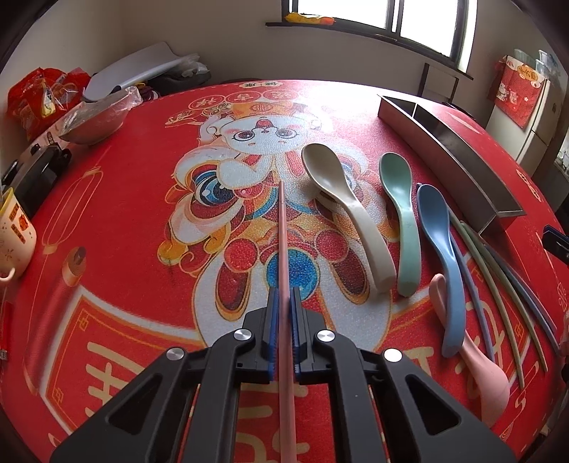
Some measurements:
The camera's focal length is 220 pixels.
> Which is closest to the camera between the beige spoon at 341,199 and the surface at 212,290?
The surface at 212,290 is nearer the lens.
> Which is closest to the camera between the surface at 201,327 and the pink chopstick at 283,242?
The surface at 201,327 is nearer the lens.
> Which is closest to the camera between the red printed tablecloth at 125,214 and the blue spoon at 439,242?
The blue spoon is nearer the lens.
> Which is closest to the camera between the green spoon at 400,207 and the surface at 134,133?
The green spoon at 400,207 is nearer the lens.
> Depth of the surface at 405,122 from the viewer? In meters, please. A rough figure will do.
The camera is 0.25 m from the surface at 405,122.
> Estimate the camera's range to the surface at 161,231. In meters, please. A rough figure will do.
0.16 m or so.
